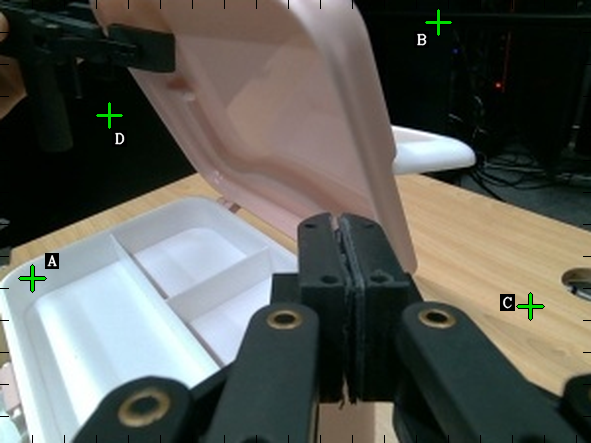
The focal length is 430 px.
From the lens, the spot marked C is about fifteen inches away.
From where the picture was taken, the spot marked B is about fifty-five inches away.
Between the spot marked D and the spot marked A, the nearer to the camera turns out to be the spot marked A.
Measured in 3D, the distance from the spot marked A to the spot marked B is fifty-eight inches.
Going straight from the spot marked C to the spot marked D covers thirty-nine inches.
